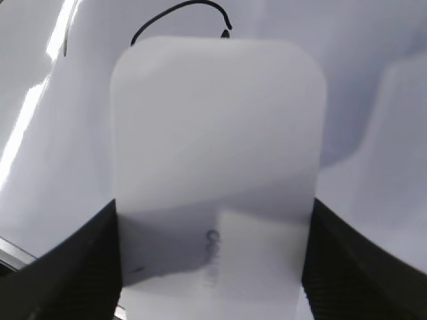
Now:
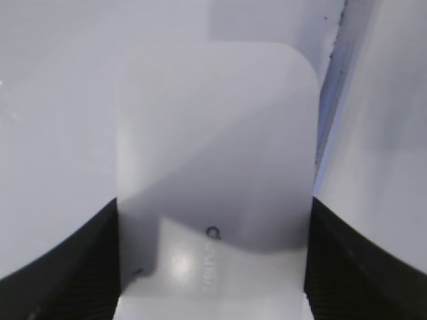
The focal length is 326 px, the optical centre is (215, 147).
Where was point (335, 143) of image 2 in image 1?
out of view
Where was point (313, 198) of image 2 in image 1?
on the gripper
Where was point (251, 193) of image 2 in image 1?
out of view
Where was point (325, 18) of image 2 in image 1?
out of view
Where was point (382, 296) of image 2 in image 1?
on the gripper
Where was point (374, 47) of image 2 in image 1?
out of view
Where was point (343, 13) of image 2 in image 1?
out of view
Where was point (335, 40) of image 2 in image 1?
out of view
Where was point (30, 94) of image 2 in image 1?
[276, 33]
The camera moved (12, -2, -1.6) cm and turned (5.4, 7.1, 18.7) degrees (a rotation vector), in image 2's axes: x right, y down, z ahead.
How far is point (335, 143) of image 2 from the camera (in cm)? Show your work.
In image 1: out of view, so can't triangulate
Depth ~ 25.1 cm
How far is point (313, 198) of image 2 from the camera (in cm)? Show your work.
In image 1: it moves with the camera, so can't triangulate
Depth ~ 11.1 cm
